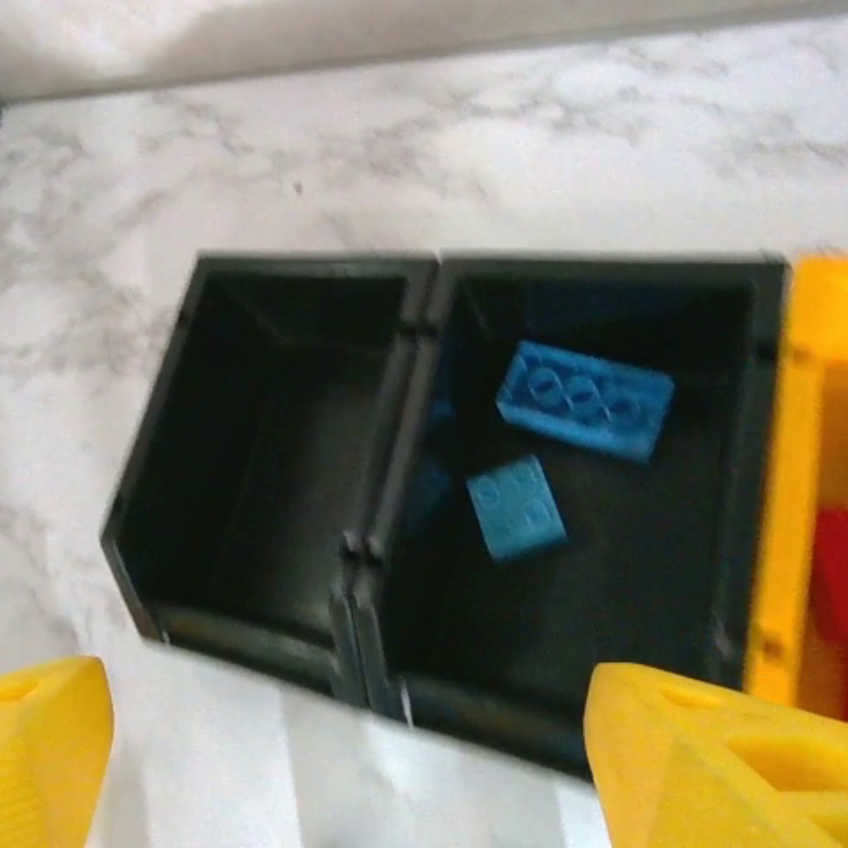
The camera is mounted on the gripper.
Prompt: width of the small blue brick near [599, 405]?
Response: 1.5 inches

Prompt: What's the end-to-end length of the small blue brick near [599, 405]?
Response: 2.6 inches

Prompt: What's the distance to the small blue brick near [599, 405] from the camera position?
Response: 11.3 inches

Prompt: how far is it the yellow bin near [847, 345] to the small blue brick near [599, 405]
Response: 3.4 inches

